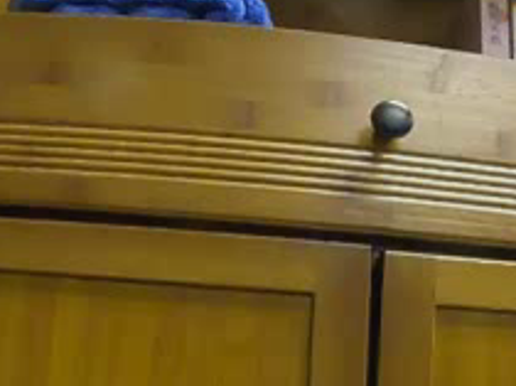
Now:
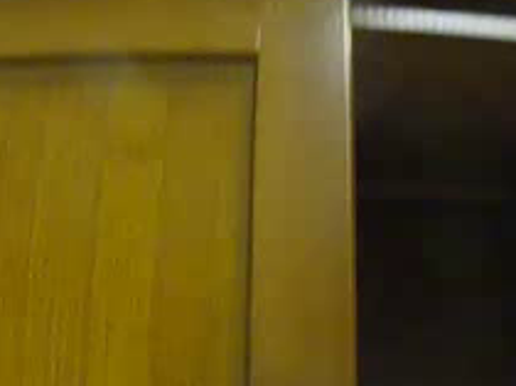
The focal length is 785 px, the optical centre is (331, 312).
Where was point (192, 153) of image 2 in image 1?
[274, 355]
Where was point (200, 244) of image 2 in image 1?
out of view
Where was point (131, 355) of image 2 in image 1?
out of view
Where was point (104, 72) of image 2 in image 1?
[223, 297]
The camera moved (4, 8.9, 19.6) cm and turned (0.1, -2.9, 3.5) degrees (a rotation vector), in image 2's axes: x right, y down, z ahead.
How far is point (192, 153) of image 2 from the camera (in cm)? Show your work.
Match in image 1: (274, 355)
Lens distortion: too large to triangulate
Estimated depth ≈ 25.6 cm
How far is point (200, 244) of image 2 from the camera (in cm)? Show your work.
Match in image 1: out of view, so can't triangulate
Estimated depth ≈ 25.2 cm
